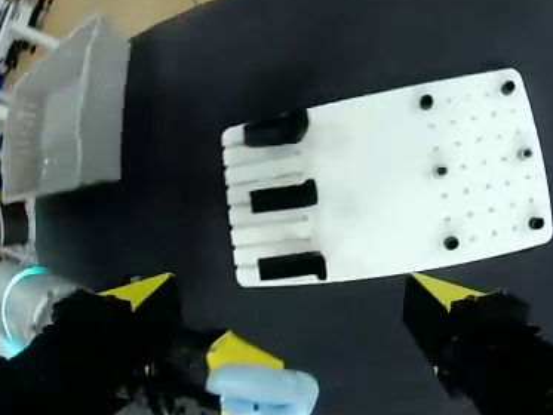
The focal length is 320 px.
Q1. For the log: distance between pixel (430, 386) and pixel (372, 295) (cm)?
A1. 11.4 cm

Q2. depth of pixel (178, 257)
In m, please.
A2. 0.345 m

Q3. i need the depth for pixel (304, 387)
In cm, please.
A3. 13.3 cm

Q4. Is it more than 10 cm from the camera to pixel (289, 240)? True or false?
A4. True

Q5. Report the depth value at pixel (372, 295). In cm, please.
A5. 26.0 cm

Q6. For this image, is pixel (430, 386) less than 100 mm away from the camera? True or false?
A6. False

